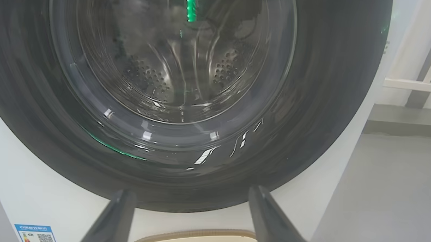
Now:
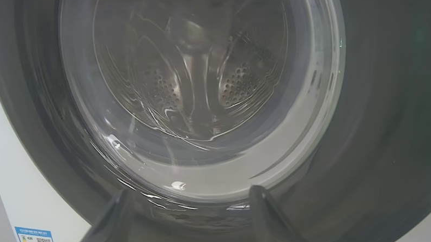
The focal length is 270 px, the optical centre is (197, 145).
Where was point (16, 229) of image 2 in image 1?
[16, 226]
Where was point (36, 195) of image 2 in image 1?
[32, 191]
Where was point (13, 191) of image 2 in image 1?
[9, 188]
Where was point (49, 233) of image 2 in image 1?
[49, 228]
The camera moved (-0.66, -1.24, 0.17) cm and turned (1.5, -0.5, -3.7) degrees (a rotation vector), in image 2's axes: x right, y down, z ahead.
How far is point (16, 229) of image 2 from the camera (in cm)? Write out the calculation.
Match in image 1: (16, 226)
Lens distortion: small
With the camera's turn undone = (16, 226) rotated by (-1.5, 0.5, 3.7) degrees = (13, 221)
Parallax in y = 221 - 229 = -8 px, too small to triangulate
Depth by eye ~ 47.2 cm
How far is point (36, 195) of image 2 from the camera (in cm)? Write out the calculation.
Match in image 1: (32, 191)
Lens distortion: small
With the camera's turn undone = (32, 191) rotated by (-1.5, 0.5, 3.7) degrees = (32, 187)
Parallax in y = 187 - 195 = -8 px, too small to triangulate
Depth by eye ~ 42.9 cm
